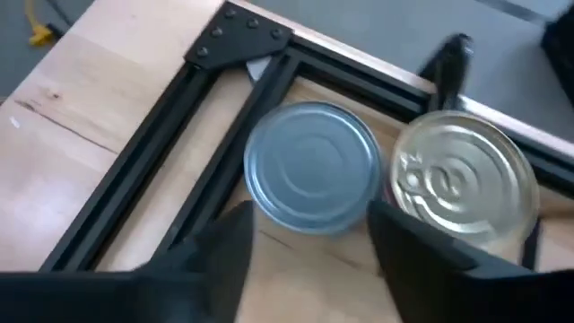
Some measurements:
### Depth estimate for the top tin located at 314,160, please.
Roughly 7.2 inches from the viewpoint.

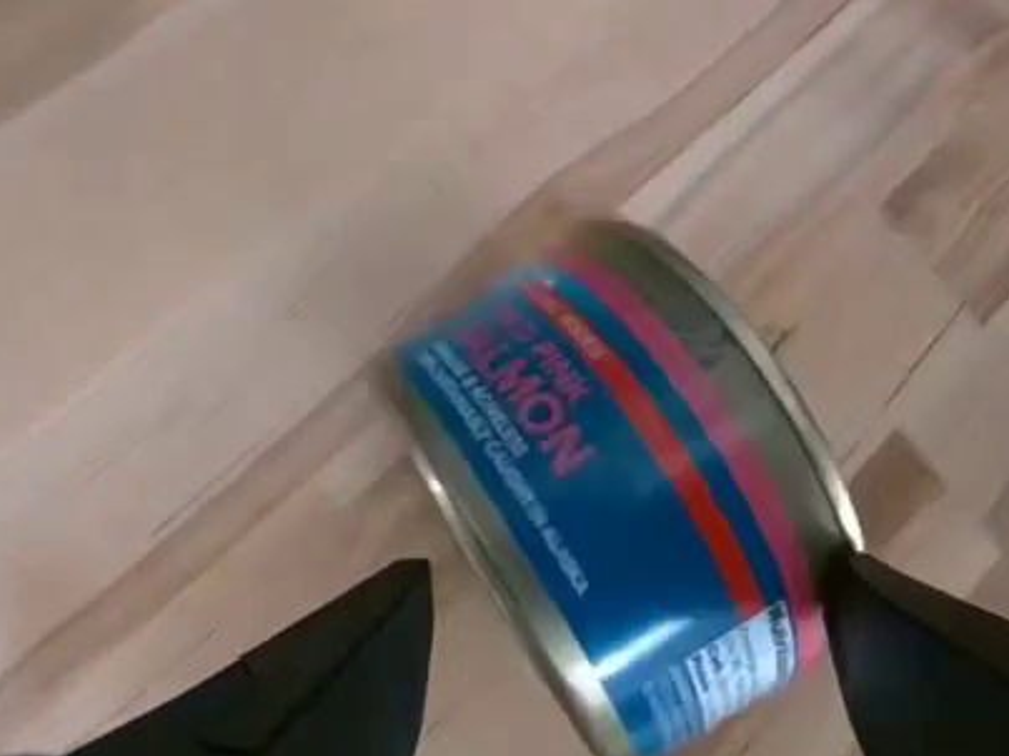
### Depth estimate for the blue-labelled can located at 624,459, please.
Roughly 4.0 inches from the viewpoint.

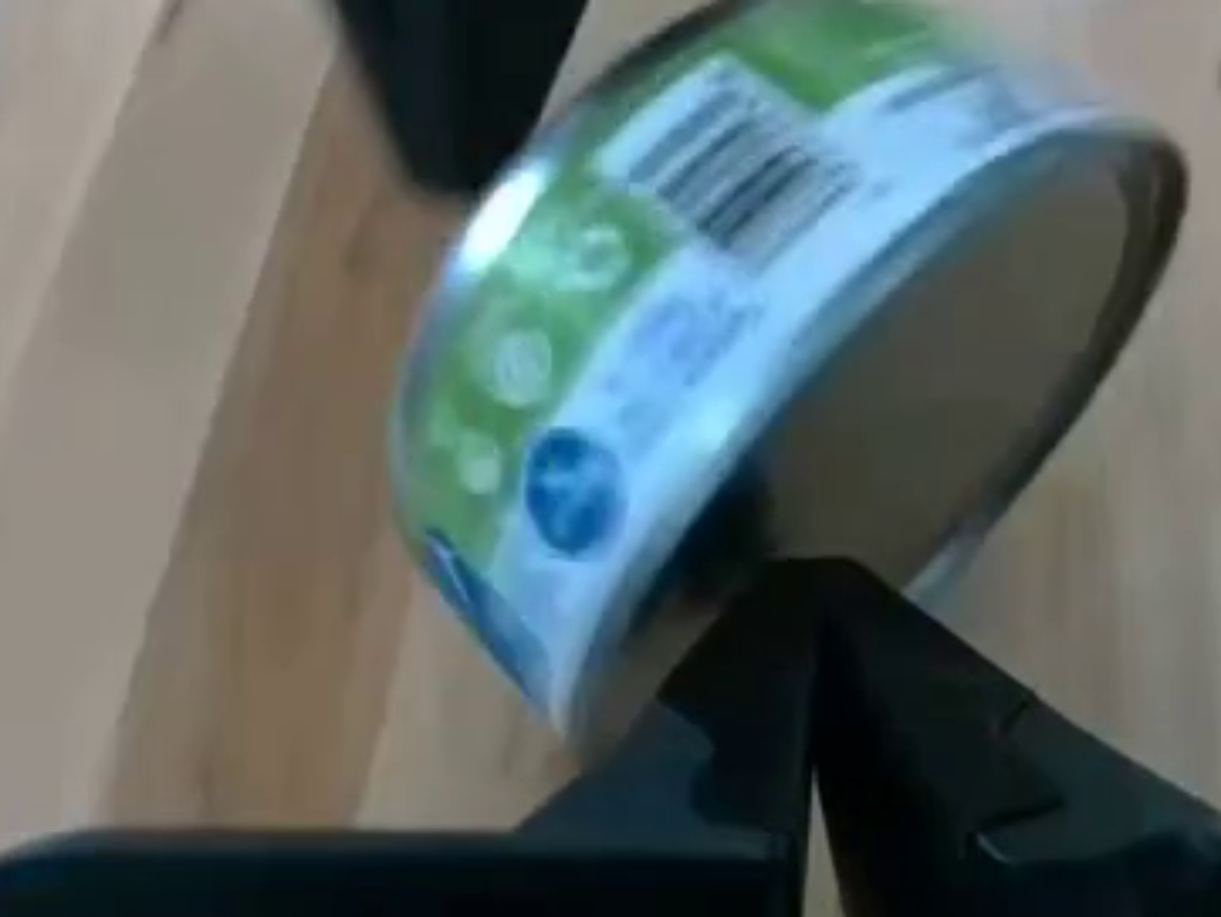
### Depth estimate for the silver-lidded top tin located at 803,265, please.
Roughly 3.3 inches from the viewpoint.

